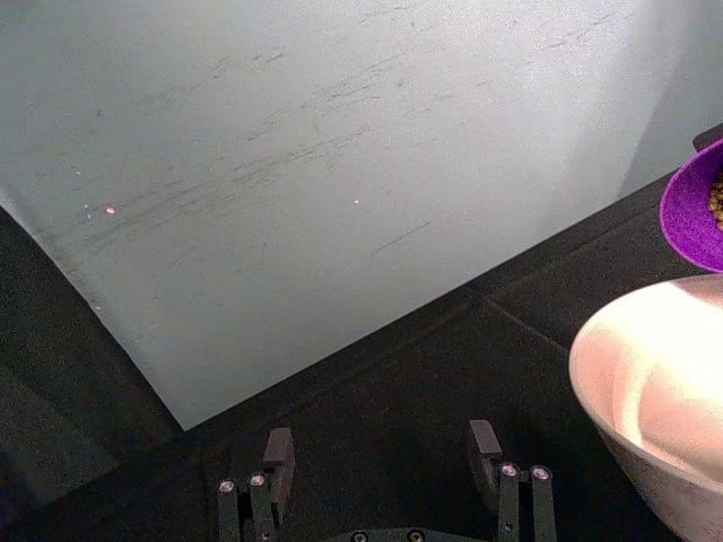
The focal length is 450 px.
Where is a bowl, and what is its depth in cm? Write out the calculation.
Location: (691, 232)
Edge pixels: (691, 158), (691, 262)
Apparent size = 262 - 158 = 104 px
Actual size: about 4.3 cm
Distance from the camera = focal length * actual size / apparent size = 450 * 4.3 / 104 = 18.6 cm
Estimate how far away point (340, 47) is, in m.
0.631
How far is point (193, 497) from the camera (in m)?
0.334
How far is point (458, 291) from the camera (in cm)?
43.9
